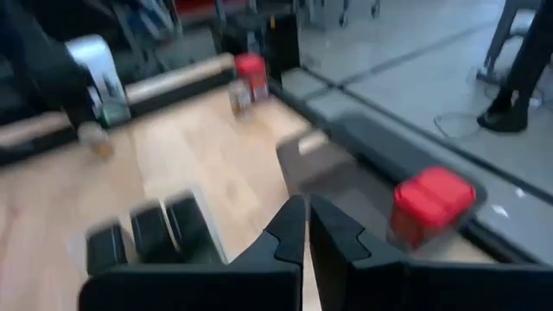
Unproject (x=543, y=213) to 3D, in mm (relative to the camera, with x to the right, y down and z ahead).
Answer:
(1217, 263, 1261)

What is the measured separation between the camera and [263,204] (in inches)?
15.16

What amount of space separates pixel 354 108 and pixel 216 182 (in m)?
1.88

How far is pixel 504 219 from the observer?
4.150 feet

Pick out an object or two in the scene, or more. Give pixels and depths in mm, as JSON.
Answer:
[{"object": "dark grey tray", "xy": [363, 185], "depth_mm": 388}]

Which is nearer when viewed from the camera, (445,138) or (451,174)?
(451,174)

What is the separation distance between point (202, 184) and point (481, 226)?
363 millimetres

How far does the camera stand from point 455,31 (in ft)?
9.92

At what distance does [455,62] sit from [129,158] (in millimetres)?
2879

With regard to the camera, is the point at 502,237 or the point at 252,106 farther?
the point at 252,106

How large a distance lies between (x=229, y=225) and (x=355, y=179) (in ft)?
0.61

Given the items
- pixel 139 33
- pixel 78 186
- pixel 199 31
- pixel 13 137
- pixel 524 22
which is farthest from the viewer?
pixel 199 31

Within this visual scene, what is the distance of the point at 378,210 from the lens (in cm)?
35.4

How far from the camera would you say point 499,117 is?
5.628 ft

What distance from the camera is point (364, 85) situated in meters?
2.38

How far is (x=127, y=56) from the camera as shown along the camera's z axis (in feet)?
8.71

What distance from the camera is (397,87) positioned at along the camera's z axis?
2294 millimetres

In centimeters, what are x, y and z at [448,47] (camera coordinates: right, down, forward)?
(171.2, -107.9, 275.5)
